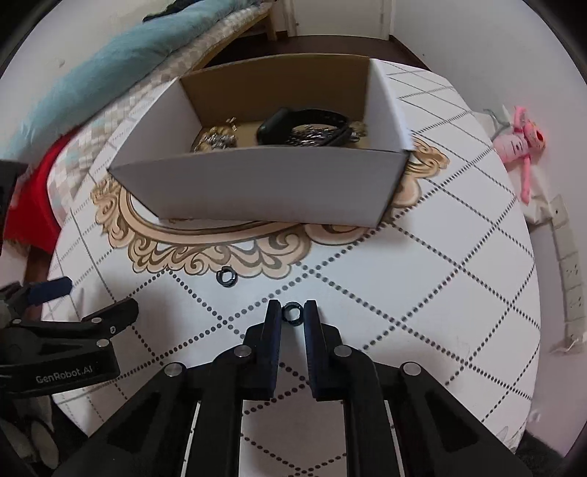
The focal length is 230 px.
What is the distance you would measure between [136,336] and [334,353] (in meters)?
0.149

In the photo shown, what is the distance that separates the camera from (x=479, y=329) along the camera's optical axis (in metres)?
0.108

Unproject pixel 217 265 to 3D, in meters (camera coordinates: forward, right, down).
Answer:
(0.147, -0.051, 0.011)

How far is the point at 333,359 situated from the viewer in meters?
0.070

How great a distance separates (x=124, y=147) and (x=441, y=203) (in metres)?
0.236

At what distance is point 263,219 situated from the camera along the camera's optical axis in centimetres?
15.2

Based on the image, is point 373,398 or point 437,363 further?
point 437,363

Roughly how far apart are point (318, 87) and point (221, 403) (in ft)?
0.694

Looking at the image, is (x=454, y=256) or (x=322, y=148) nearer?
(x=322, y=148)

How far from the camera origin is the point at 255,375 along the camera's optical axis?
6.5 centimetres

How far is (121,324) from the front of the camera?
106mm

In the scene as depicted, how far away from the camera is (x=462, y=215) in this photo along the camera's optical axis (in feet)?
0.457

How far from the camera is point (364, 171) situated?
96 mm

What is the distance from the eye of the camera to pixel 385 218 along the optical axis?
14.5cm

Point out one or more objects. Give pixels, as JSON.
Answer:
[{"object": "black ring", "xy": [292, 313]}]

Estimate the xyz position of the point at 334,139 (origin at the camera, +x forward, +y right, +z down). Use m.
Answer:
(0.154, 0.032, -0.082)

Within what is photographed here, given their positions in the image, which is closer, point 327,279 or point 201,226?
point 327,279

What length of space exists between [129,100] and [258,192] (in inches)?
18.67
